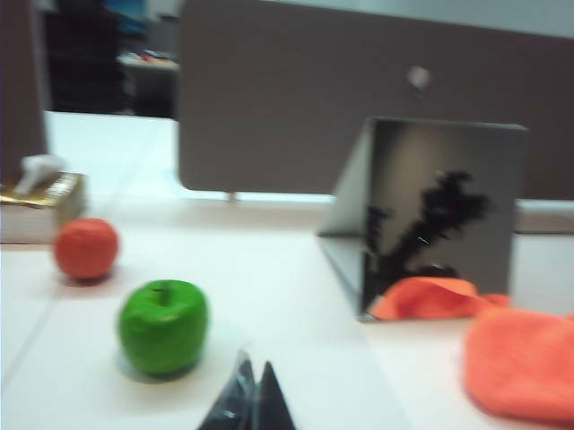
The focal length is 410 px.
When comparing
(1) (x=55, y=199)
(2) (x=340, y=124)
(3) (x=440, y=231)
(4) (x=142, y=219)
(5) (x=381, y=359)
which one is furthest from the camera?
(2) (x=340, y=124)

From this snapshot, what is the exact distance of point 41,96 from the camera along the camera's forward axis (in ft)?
2.079

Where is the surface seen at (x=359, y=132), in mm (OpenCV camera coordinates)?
(117, -152, 738)

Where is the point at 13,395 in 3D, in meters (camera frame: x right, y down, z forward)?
(-0.230, 0.147, 0.332)

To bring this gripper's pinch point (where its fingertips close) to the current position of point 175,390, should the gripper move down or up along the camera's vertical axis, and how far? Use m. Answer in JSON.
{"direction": "down", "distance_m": 0.113}

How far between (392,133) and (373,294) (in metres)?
0.180

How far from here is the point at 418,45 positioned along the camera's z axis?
2.258 feet

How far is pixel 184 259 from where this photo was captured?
1.814ft

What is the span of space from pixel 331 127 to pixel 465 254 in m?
0.346

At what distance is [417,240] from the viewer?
46.6 cm

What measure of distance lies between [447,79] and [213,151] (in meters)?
0.431

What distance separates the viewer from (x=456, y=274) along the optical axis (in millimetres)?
483

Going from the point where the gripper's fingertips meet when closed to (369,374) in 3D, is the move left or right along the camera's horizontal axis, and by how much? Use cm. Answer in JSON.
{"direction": "right", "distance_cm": 8.2}

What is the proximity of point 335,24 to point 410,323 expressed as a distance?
473 millimetres

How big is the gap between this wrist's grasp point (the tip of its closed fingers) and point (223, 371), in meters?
0.308

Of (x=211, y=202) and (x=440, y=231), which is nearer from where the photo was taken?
(x=440, y=231)

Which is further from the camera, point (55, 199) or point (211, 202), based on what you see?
point (211, 202)

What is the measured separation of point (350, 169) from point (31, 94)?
0.504 meters

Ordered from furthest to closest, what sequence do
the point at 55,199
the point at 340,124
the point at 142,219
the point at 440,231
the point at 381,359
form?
1. the point at 340,124
2. the point at 142,219
3. the point at 55,199
4. the point at 440,231
5. the point at 381,359

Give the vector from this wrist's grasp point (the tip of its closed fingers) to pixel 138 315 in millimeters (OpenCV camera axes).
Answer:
(-119, 45, 242)

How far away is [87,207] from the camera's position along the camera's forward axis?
0.674 metres

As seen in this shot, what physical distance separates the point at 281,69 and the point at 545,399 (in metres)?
0.563

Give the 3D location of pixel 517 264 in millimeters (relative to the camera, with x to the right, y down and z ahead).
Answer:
(345, 76, 633)

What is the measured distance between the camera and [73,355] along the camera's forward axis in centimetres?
37.9

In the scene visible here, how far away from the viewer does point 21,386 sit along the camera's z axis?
13.41 inches

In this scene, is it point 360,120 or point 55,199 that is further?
point 360,120

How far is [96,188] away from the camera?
29.69 inches
